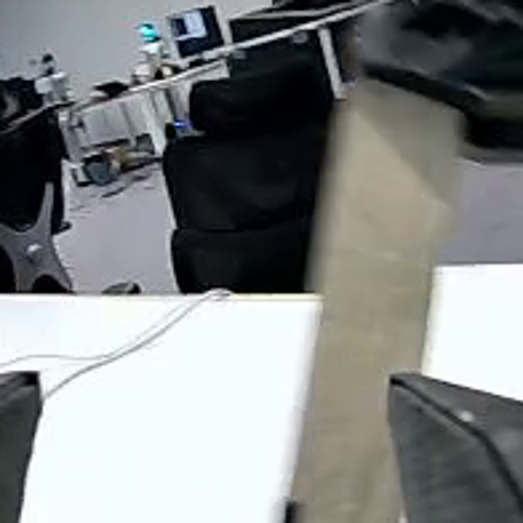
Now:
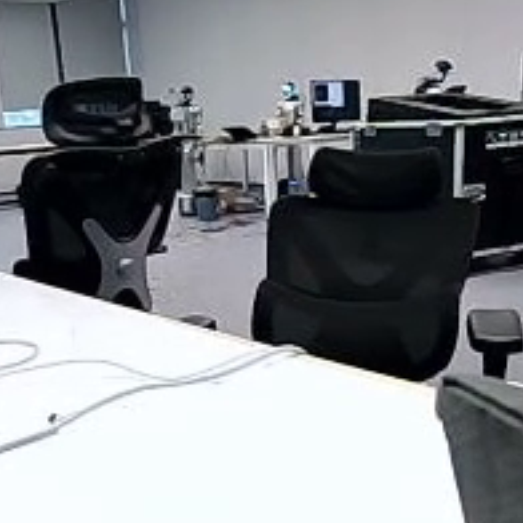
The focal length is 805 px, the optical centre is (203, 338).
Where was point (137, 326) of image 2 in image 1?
[63, 311]
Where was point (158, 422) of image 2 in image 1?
[105, 400]
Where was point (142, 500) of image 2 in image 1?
[108, 482]
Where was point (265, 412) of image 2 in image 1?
[206, 360]
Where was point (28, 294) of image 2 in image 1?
out of view
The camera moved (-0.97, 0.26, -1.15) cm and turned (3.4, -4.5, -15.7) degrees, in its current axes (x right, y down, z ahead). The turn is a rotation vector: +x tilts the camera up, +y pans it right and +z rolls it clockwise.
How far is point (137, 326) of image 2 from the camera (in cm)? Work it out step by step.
Match in image 1: (63, 311)
Lens distortion: small
Corrected for the turn = (63, 311) rotated by (-3.4, 4.5, 15.7) degrees = (133, 330)
Shift in x = 133 - 137 = -4 px, too small to triangulate
Estimated depth ≈ 106.7 cm
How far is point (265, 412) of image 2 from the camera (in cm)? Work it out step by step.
Match in image 1: (206, 360)
Lens distortion: small
Corrected for the turn = (206, 360) rotated by (-3.4, 4.5, 15.7) degrees = (256, 416)
Shift in x = 256 - 265 = -9 px, too small to triangulate
Estimated depth ≈ 75.0 cm
